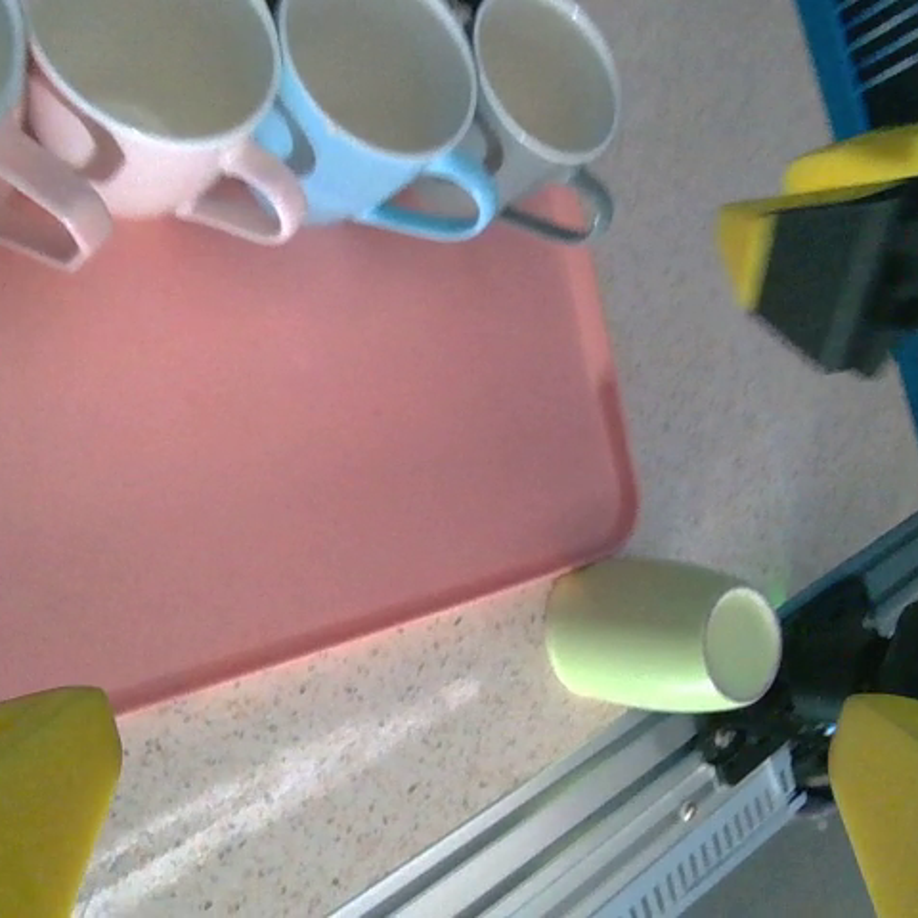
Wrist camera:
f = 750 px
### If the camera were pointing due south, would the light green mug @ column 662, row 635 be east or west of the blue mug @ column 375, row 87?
West.

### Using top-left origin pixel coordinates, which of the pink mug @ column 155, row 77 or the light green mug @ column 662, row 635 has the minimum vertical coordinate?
The pink mug.

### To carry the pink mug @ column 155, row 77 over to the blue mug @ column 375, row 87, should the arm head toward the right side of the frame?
Yes.

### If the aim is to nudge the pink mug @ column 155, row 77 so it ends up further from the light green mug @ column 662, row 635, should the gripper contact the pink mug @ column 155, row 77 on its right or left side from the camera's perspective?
Right.

